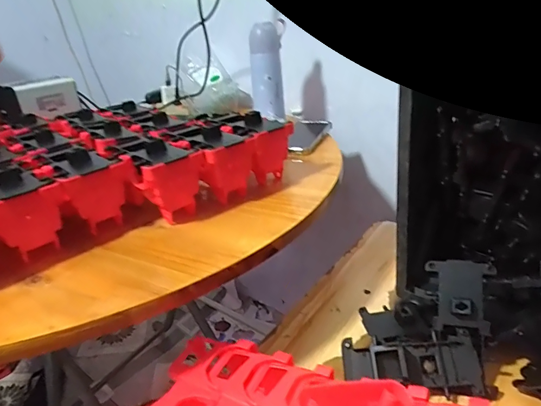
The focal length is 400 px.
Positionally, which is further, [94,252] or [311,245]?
[311,245]

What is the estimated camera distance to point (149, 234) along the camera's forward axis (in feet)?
1.614

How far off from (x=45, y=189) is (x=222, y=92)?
0.692 metres

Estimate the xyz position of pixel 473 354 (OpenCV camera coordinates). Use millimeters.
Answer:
(233, 174, 455)

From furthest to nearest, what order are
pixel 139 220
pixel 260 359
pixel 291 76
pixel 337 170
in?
pixel 291 76 → pixel 337 170 → pixel 139 220 → pixel 260 359

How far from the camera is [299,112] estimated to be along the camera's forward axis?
104.6 cm

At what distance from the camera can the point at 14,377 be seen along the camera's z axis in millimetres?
1233

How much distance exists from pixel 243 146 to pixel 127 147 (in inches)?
6.76

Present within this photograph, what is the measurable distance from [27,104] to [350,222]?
0.813 metres

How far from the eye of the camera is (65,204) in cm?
47.2

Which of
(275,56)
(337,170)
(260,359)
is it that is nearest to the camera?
(260,359)

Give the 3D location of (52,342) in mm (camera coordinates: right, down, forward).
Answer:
(-194, 124, 355)

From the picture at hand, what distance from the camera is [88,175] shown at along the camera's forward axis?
47.0 centimetres

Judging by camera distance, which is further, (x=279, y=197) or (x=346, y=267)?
(x=346, y=267)

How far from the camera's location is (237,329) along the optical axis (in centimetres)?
136.6

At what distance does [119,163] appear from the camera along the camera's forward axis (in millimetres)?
497

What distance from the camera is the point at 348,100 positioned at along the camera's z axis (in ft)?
3.274

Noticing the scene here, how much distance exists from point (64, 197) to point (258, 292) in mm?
1003

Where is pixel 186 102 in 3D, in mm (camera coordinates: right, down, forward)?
(-229, -274, 1088)

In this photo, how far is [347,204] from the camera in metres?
1.039

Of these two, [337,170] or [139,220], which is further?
[337,170]

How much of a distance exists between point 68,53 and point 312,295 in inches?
62.81

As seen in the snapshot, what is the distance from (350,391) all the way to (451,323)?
0.905 ft
